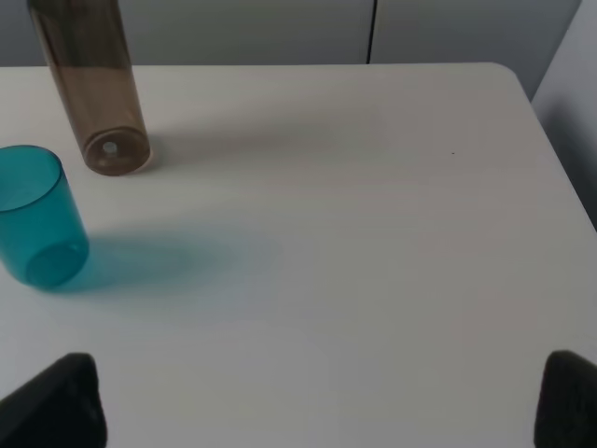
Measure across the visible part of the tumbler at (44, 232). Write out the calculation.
Physical size: about 10.5 cm
Edges: (44, 149), (44, 287)
Apparent size = 287 - 149 = 138 px
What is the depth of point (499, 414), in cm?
38.8
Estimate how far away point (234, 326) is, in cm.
42.3
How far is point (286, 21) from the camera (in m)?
0.721
